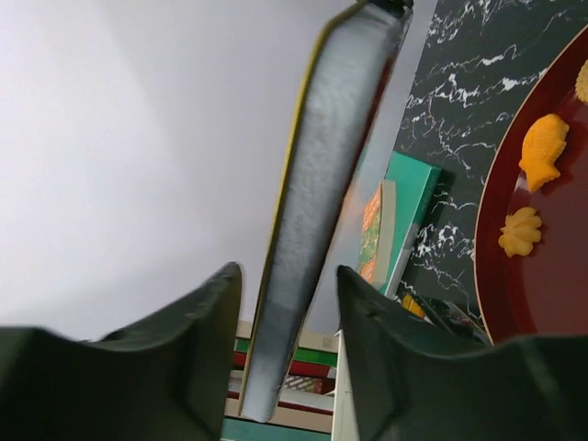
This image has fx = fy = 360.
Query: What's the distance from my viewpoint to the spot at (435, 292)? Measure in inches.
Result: About 17.7 inches.
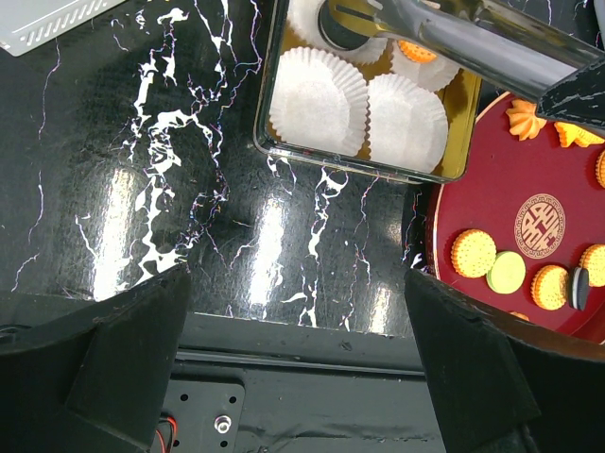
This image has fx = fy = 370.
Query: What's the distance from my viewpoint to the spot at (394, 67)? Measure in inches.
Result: About 12.6 inches.
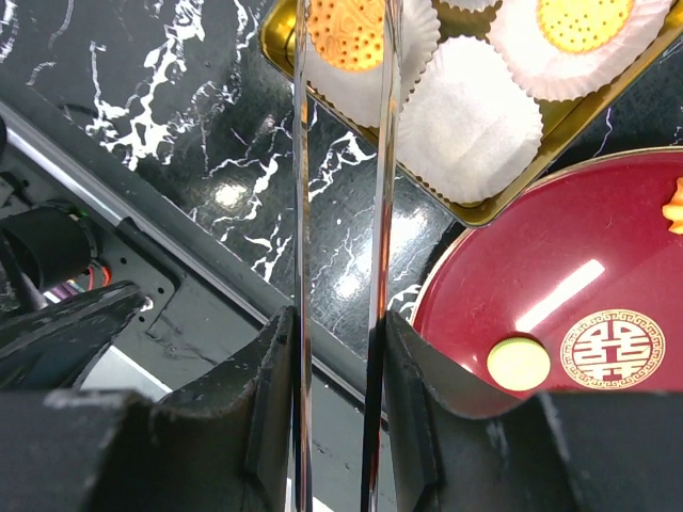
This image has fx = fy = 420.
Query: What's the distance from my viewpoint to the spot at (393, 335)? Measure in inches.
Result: About 4.4 inches.
